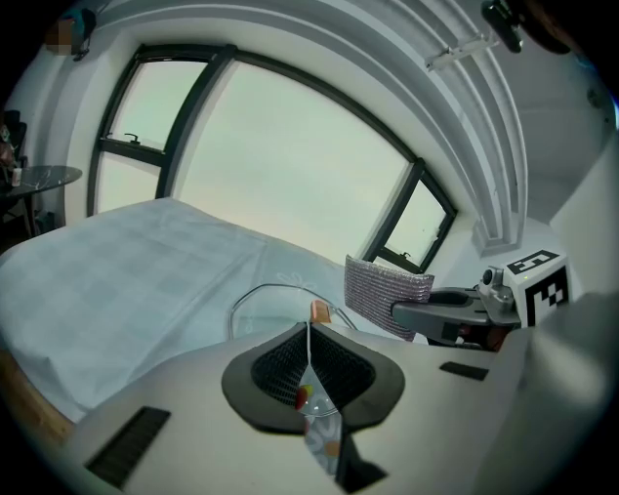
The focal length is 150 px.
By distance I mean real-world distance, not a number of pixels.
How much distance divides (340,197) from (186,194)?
1148mm

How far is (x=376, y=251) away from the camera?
4.041 ft

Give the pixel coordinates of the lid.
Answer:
(257,292)

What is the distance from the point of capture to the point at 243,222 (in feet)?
3.337

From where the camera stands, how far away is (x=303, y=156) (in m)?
0.929

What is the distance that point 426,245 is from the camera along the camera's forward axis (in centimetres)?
145.1

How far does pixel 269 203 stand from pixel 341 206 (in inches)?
21.36

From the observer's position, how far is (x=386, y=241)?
1218mm

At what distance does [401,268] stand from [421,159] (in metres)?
1.097

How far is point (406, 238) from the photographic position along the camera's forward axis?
1.342m

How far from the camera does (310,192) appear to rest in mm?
1036

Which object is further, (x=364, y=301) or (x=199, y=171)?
(x=199, y=171)

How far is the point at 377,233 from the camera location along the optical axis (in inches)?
48.08

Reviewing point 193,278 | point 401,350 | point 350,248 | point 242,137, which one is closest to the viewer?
point 401,350

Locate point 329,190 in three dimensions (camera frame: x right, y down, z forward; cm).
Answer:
(15.0, -42.5, 105.7)

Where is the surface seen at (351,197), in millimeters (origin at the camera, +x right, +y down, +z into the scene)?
(336, -396, 1111)

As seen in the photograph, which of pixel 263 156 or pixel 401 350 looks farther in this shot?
pixel 263 156

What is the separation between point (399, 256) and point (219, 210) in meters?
1.689
